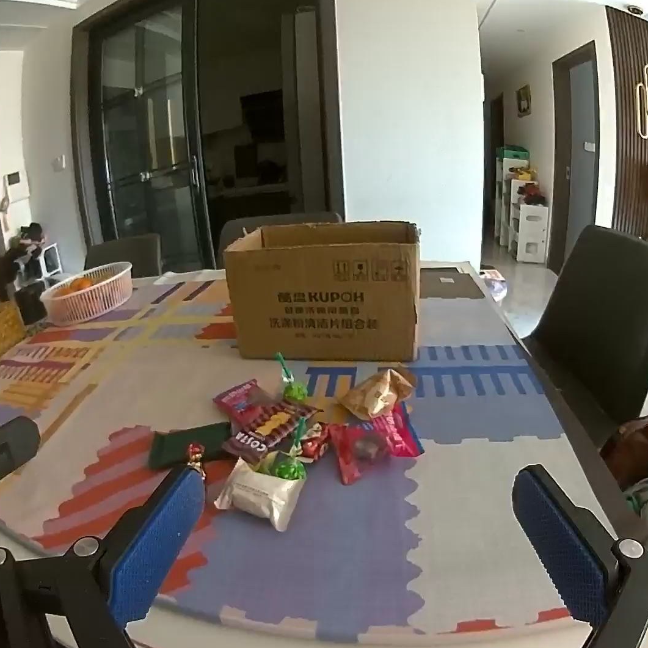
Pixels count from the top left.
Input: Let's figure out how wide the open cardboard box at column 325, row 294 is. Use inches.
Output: Around 9.1 inches, I'd say.
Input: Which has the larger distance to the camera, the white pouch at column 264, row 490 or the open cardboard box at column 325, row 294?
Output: That's the open cardboard box.
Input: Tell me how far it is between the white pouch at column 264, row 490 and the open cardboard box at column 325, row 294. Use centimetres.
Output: Estimated: 24.0 centimetres.
